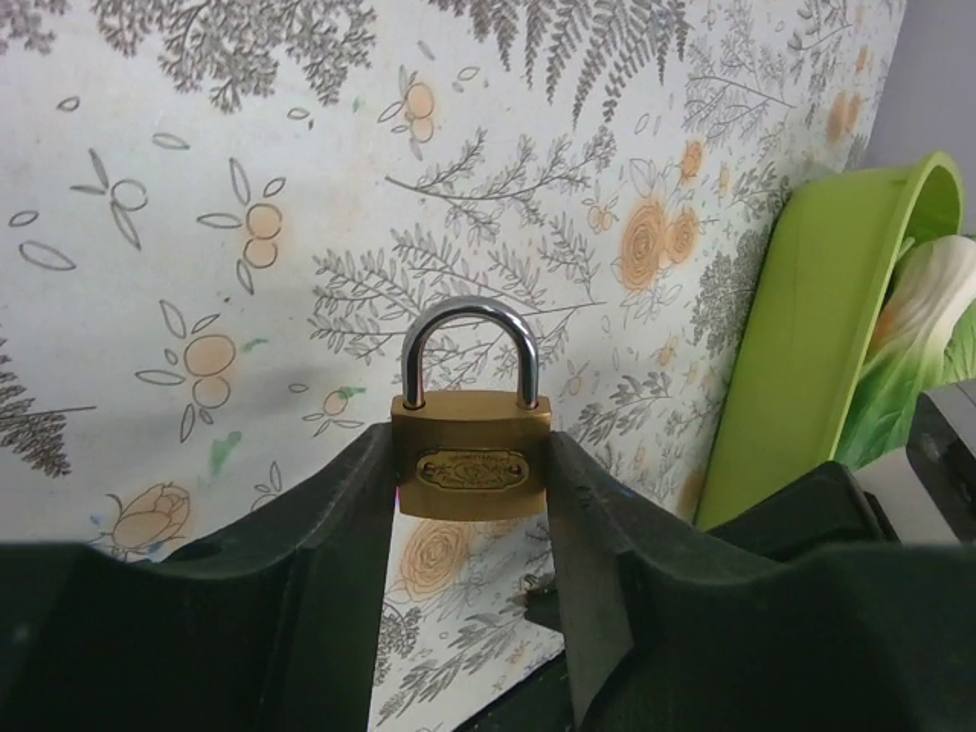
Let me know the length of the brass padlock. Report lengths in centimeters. I'd say 5 centimeters.
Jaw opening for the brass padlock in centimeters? Somewhere near 4 centimeters.
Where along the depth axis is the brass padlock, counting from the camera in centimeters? Roughly 13 centimeters from the viewpoint.
